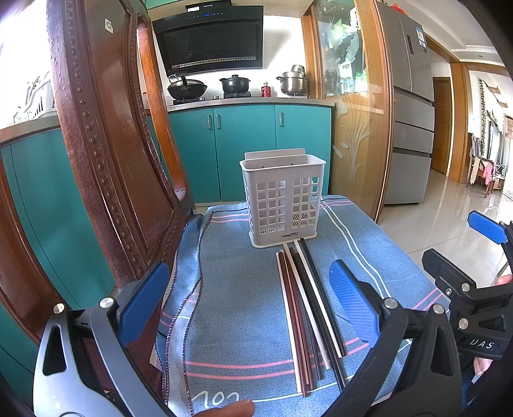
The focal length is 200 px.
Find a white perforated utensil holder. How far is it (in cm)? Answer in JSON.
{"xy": [282, 187], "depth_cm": 32.1}
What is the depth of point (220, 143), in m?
1.292
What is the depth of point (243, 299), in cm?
25.6
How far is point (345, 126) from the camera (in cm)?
111.3
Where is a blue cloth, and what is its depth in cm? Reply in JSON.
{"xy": [236, 352], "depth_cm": 18.0}
